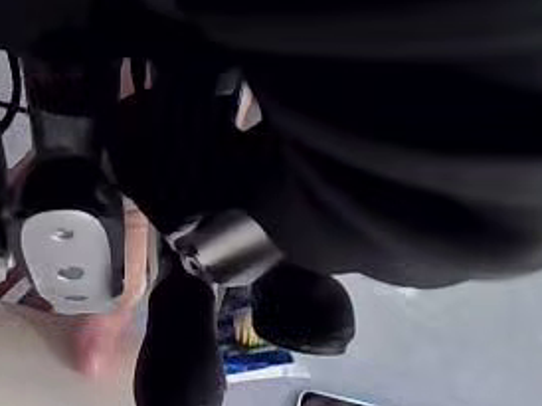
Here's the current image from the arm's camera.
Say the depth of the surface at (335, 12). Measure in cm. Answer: 5.7 centimeters
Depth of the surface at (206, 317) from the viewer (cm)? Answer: 10.0 centimeters
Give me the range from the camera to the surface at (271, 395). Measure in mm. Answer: 616 millimeters
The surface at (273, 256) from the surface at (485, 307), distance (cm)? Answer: 66.7 centimeters
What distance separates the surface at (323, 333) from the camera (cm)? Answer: 9.4 centimeters
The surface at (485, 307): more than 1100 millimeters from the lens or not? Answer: no
